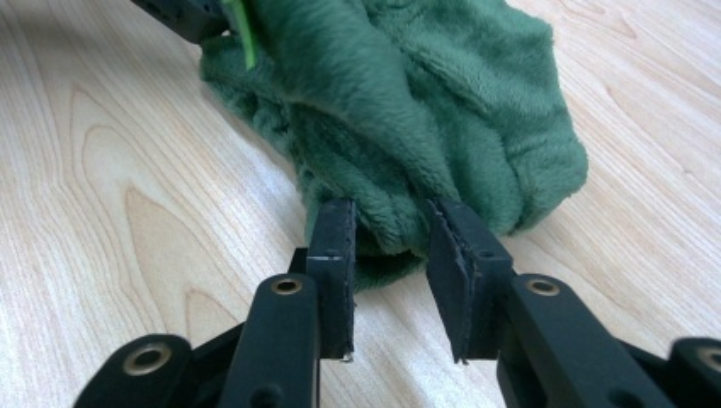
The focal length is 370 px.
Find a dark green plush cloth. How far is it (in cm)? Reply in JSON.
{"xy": [456, 123], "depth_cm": 12.4}
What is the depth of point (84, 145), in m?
0.170
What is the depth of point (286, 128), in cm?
16.0
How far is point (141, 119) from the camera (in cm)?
17.8
